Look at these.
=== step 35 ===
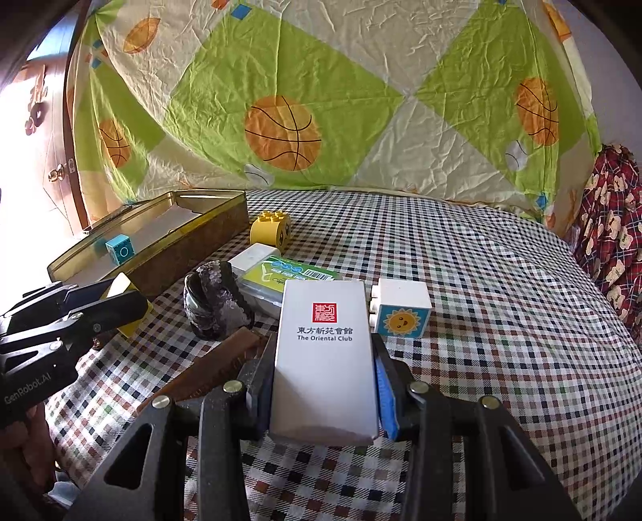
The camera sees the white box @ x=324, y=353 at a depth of 9.7 centimetres.
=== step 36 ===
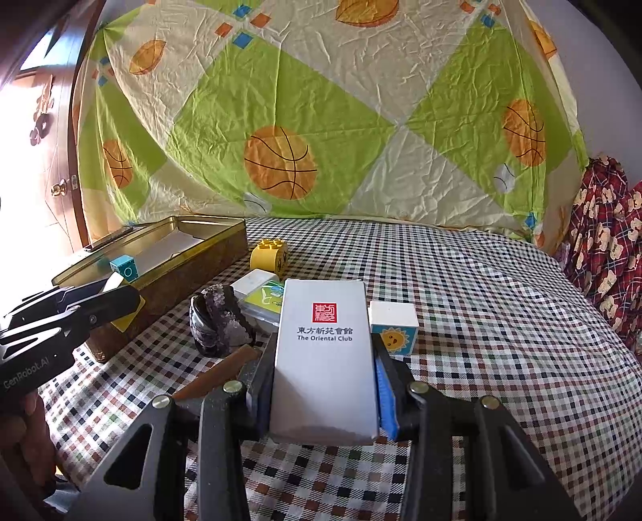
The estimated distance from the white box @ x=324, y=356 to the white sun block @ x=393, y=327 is 9.5 centimetres.
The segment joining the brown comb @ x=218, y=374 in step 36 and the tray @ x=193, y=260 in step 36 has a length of 17.2 centimetres.
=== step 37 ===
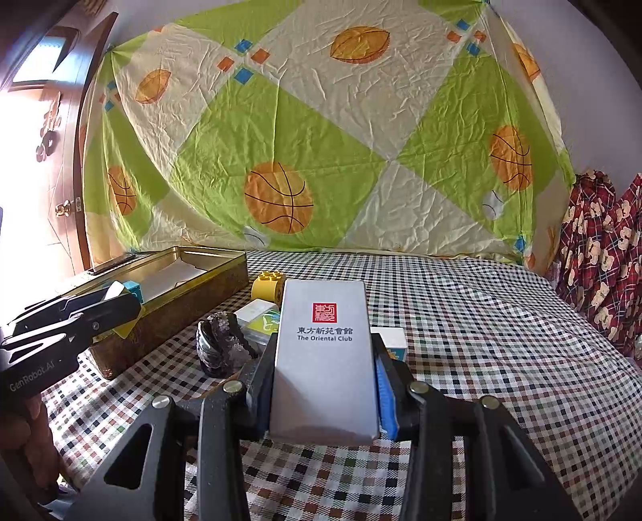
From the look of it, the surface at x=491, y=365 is 19.1 centimetres from the camera.
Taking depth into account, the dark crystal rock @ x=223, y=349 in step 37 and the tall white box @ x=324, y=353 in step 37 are 12.9 centimetres apart.
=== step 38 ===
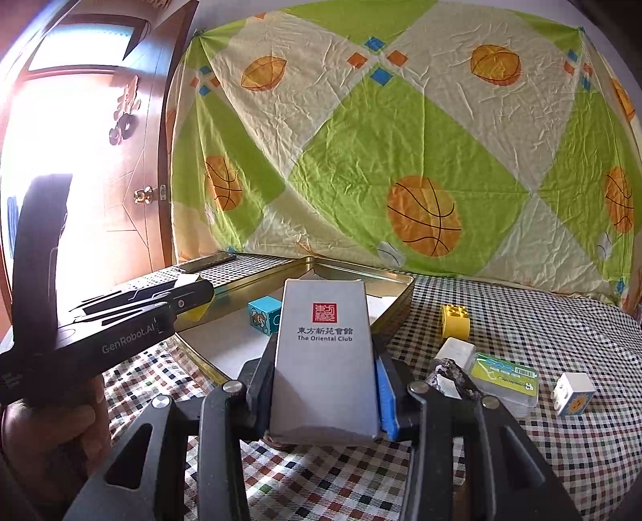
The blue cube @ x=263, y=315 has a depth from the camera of 27.3 centimetres.
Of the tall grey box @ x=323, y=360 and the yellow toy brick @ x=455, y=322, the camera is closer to the tall grey box.
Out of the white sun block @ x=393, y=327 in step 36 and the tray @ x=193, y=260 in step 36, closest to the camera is the white sun block.
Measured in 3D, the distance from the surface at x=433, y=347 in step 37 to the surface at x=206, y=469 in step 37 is 24.0 centimetres.
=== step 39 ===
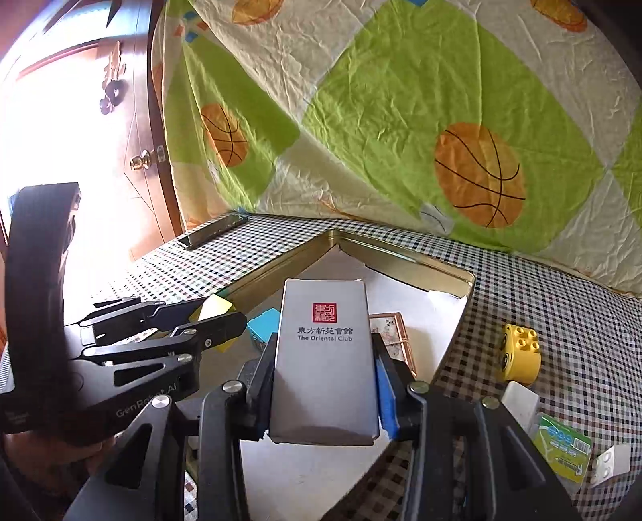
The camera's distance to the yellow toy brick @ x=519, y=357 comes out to 14.8 centimetres.
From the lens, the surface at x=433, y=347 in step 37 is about 23.1 centimetres away.
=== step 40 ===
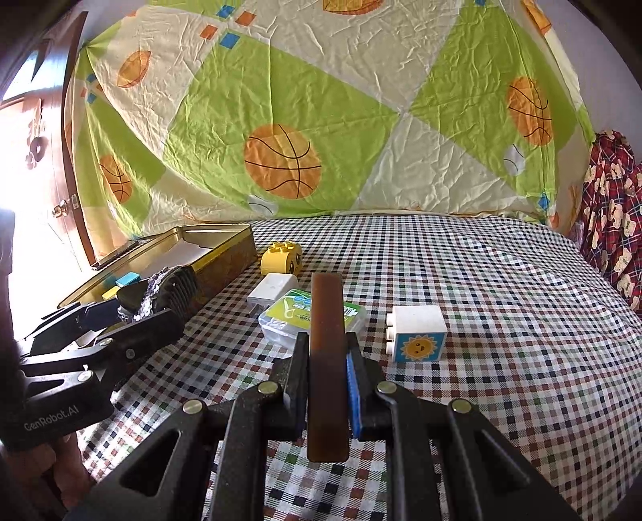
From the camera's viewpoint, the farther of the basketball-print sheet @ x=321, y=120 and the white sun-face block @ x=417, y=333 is the basketball-print sheet.
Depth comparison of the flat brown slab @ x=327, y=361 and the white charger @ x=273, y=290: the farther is the white charger.
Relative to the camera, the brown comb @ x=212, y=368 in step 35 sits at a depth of 12.4 centimetres.
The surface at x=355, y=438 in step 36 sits 7.5 centimetres from the camera.
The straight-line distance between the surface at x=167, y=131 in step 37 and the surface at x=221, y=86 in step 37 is 18.0 centimetres.
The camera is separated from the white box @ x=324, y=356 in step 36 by 9.6 centimetres.
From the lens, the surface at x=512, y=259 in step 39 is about 33.6 centimetres away.
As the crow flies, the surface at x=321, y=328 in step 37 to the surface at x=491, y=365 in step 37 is 19.8 centimetres.
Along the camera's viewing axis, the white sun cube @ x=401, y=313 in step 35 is 16.3 centimetres out.
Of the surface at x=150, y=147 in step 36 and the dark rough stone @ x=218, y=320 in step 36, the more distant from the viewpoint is the surface at x=150, y=147 in step 36.
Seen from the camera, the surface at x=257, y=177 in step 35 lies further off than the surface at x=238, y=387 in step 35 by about 41.6 centimetres.
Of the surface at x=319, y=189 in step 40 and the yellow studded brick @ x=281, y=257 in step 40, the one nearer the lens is the yellow studded brick @ x=281, y=257 in step 40.
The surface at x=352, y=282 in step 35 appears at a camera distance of 12.4 centimetres.
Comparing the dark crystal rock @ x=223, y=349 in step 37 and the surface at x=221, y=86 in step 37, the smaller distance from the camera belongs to the dark crystal rock @ x=223, y=349 in step 37.
